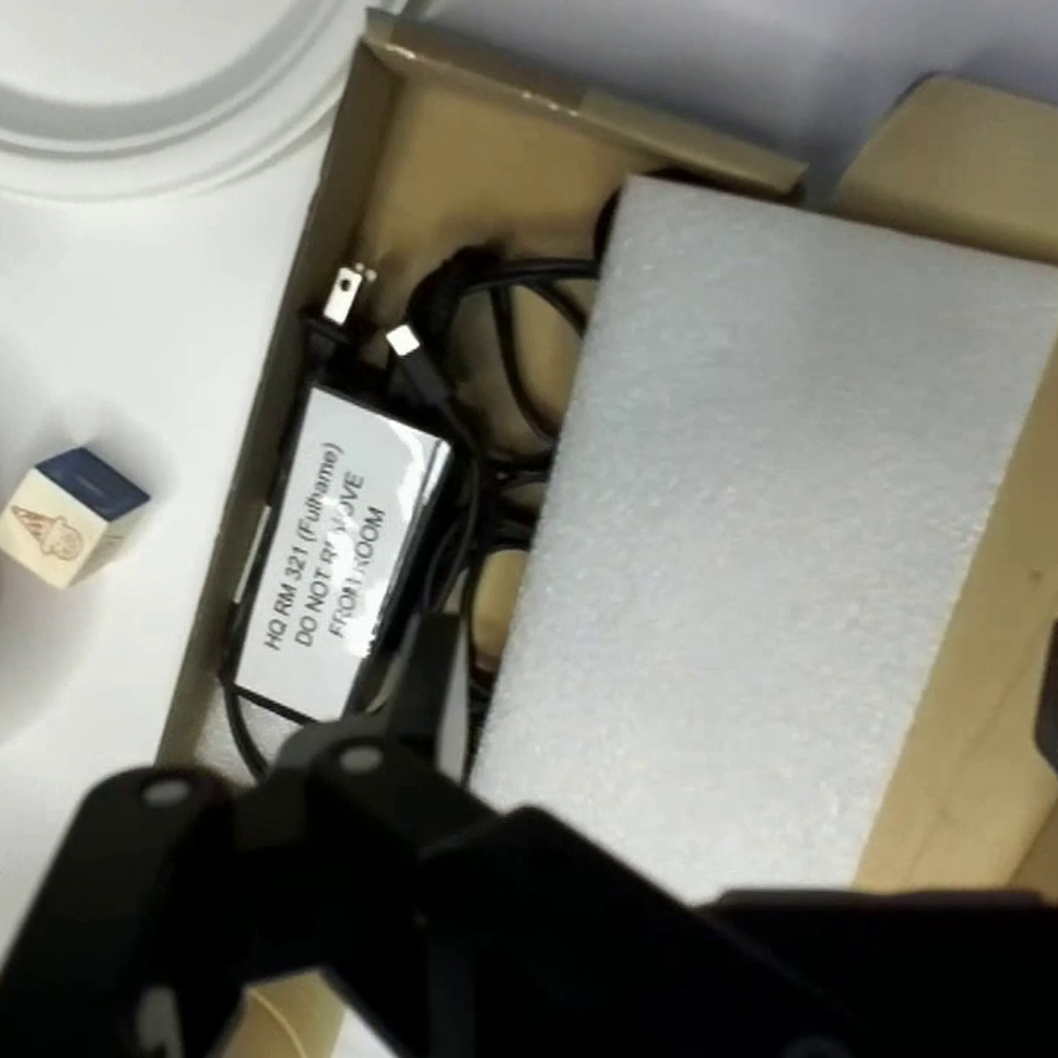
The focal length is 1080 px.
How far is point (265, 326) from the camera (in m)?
0.345
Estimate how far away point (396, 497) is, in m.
0.312
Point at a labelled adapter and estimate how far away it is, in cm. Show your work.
Pixel: (341, 559)
Endpoints: (281, 482), (430, 516)
Apparent span = √((430 − 281)² + (516 − 482)²) = 153 px
Actual span ≈ 4.6 cm
Distance from the camera = focal length × actual span / apparent span = 1080 × 4.6 / 153 = 32.5 cm
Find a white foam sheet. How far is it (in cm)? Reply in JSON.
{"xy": [775, 516], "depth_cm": 28.0}
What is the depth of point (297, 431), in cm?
31.2
